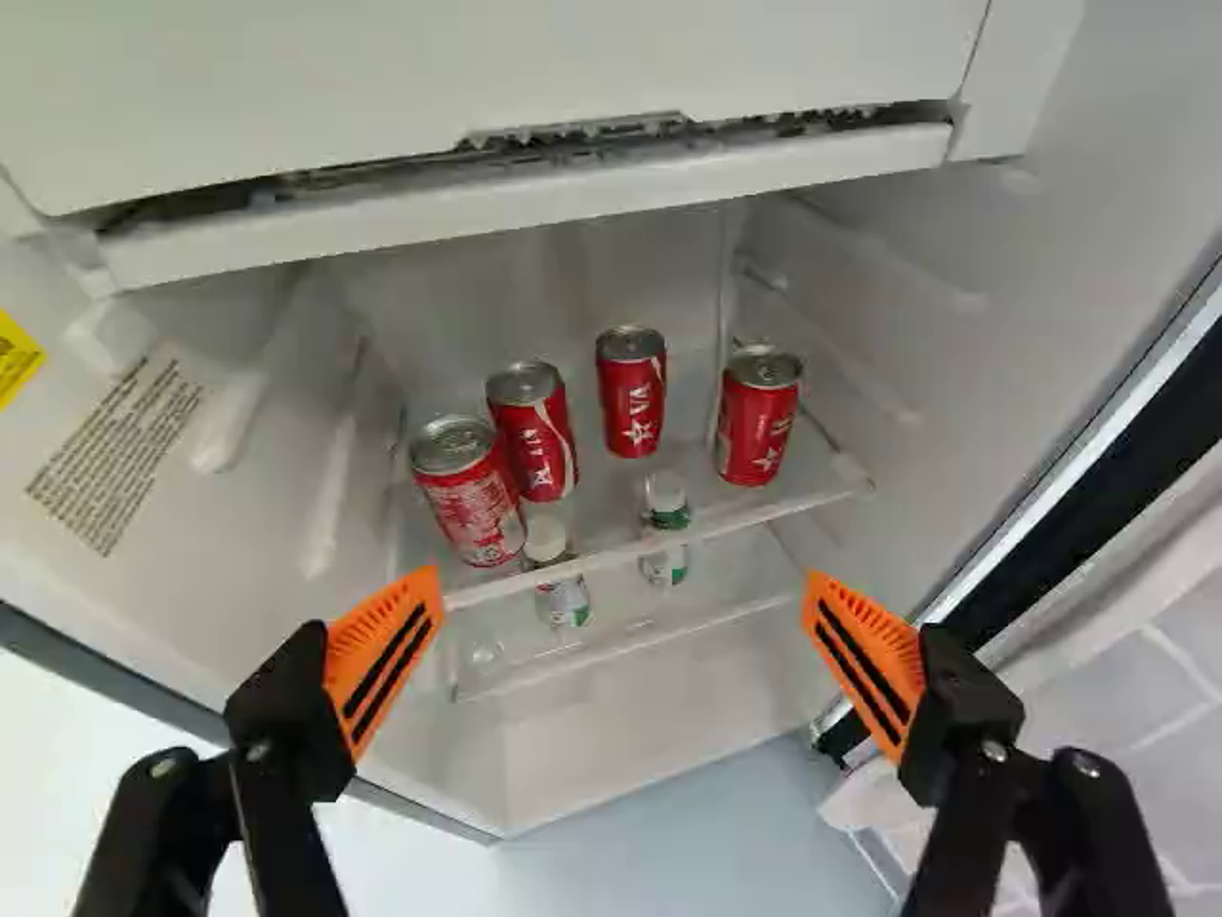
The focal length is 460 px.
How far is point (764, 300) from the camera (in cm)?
46.4
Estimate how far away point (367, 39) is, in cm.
12.3
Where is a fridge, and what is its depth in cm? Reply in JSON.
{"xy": [287, 224], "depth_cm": 15.1}
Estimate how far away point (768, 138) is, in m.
0.186
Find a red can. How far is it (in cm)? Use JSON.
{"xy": [631, 352], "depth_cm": 35.2}
